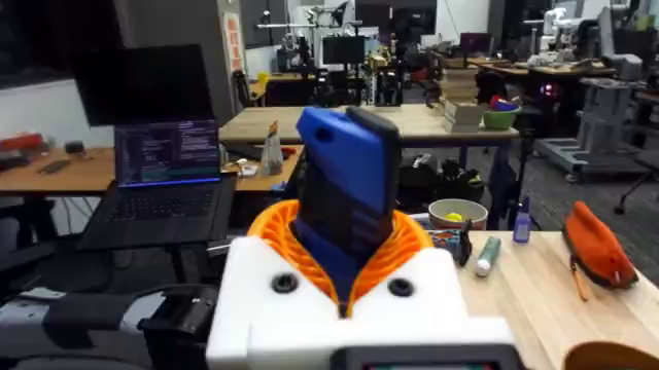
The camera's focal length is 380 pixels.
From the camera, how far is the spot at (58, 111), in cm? 223.4 cm
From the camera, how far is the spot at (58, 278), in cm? 142.4 cm
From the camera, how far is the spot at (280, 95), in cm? 379.6 cm
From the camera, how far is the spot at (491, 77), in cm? 381.3 cm
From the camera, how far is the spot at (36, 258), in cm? 121.6 cm
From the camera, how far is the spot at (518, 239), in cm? 86.4 cm
